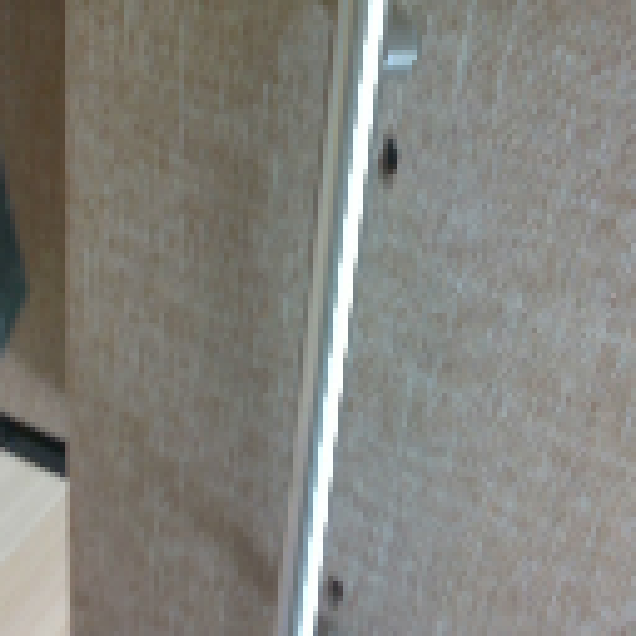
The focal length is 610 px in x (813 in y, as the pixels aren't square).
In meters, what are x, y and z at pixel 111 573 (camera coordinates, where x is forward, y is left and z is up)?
(0.224, 0.075, -0.070)

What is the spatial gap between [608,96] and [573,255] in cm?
2.7

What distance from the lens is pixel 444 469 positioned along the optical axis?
0.167m

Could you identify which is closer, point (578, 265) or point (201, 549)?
point (578, 265)

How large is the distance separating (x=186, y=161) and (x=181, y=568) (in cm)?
10.5

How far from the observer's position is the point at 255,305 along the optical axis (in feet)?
0.581

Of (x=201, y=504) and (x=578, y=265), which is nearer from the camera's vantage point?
(x=578, y=265)

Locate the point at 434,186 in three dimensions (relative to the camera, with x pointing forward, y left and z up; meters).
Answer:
(0.149, -0.028, 0.024)

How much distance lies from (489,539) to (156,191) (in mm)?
119

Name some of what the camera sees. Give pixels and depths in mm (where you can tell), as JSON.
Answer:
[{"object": "pale metal strip", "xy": [350, 300]}, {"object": "beige woven panel", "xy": [176, 300], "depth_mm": 186}]

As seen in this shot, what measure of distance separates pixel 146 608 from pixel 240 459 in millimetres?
66

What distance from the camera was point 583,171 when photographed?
138 millimetres

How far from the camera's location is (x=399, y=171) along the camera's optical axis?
15.1 cm

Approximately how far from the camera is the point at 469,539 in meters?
0.169

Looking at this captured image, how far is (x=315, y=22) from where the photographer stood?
152mm

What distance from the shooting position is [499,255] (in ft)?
0.486

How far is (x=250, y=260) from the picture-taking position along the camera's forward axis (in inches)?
6.86
